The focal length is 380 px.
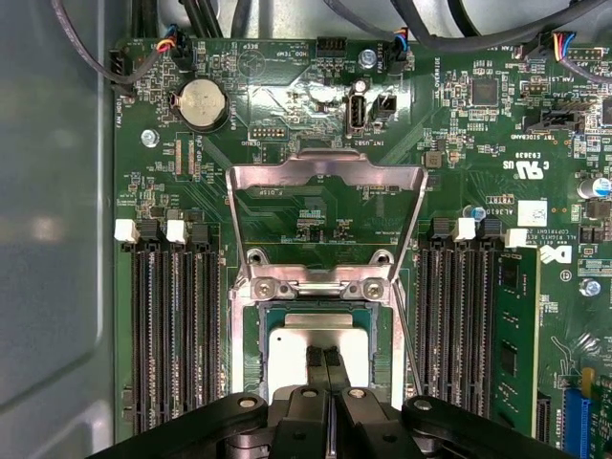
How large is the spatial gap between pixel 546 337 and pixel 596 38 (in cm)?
14.4

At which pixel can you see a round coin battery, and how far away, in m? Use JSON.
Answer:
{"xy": [201, 102], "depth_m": 0.161}

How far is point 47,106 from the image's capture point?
5.06 inches

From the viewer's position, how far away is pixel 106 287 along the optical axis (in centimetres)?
16.4

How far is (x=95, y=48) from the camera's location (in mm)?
156

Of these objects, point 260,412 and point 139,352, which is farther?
point 139,352

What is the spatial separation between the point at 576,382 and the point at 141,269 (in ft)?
0.664

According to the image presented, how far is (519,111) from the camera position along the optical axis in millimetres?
168

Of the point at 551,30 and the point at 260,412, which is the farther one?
the point at 551,30

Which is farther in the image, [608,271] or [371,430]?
[608,271]

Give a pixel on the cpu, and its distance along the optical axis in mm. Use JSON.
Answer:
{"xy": [292, 353], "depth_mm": 161}

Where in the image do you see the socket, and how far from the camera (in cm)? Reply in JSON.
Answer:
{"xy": [266, 335], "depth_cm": 16.4}

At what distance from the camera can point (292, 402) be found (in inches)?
4.17

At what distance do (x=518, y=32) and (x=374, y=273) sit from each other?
0.118 metres

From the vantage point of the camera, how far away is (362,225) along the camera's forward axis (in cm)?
16.9

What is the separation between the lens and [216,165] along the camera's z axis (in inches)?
6.60

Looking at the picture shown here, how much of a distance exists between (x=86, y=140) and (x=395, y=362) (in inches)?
6.34

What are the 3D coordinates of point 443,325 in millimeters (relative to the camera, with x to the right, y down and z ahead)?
(62, 39, 167)

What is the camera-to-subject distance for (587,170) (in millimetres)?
168

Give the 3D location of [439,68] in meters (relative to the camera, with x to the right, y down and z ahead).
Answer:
(0.060, -0.075, 0.167)
